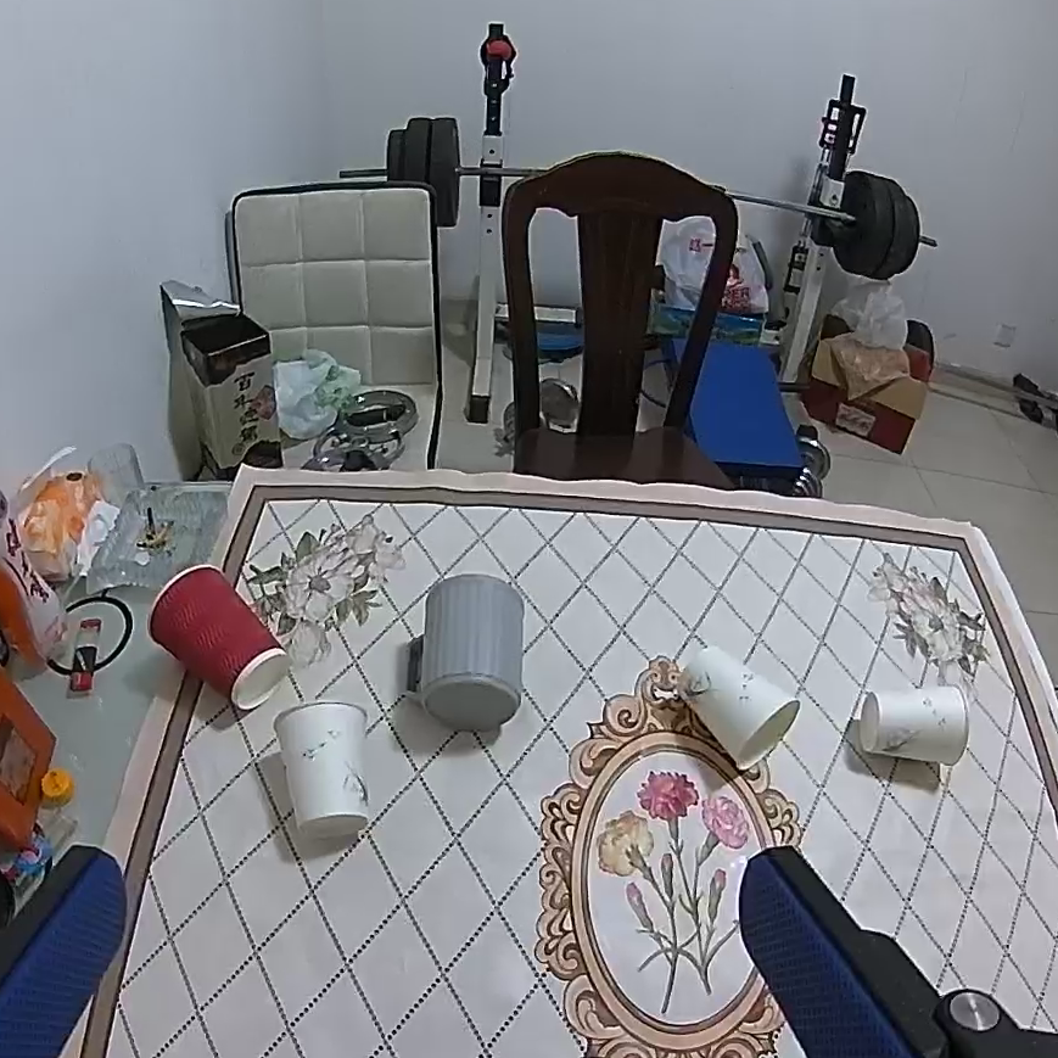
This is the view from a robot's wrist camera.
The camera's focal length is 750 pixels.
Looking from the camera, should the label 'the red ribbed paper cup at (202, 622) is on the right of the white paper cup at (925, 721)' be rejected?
Yes.
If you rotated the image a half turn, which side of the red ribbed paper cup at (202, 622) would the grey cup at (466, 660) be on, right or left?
Left.
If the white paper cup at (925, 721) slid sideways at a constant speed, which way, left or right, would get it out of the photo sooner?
Right.
